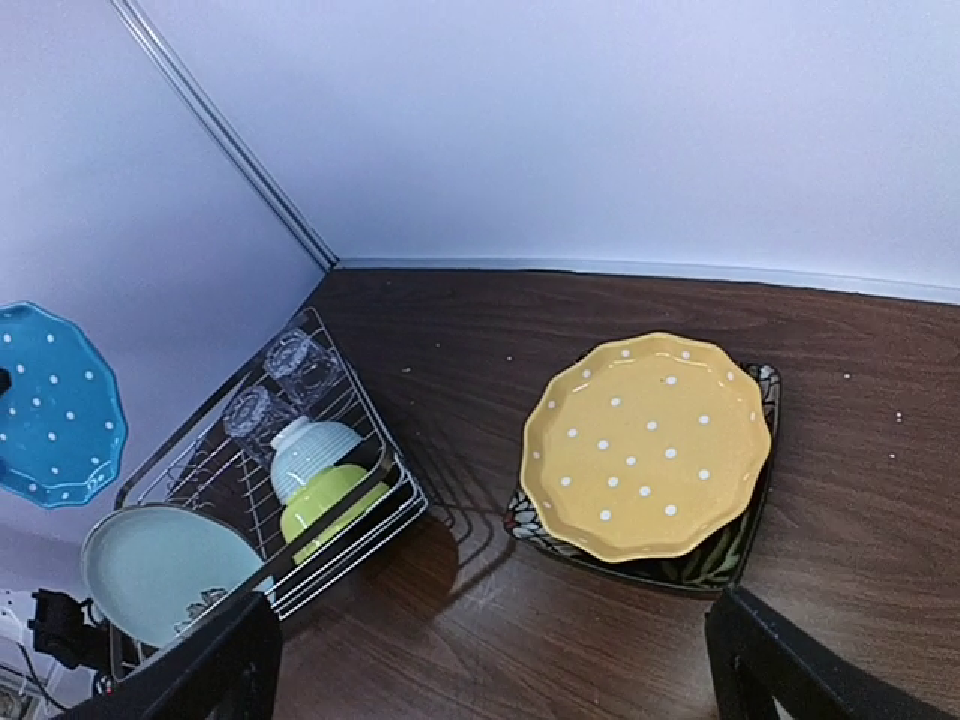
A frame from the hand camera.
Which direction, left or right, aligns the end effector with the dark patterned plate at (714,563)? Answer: right
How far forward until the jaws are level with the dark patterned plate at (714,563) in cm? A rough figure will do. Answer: 16 cm
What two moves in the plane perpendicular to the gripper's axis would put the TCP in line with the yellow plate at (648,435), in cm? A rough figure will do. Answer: 12 cm to the right, then 12 cm down
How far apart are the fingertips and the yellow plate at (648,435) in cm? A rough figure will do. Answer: 32 cm
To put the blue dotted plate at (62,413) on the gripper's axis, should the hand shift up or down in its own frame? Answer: down
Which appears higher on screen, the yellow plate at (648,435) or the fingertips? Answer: the yellow plate at (648,435)
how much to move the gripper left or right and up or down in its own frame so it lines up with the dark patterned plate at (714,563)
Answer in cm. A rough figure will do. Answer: 15 cm to the right, then 16 cm down
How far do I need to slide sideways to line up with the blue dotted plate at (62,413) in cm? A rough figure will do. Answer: 37 cm to the left
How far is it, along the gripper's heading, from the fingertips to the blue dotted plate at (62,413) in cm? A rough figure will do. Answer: 22 cm
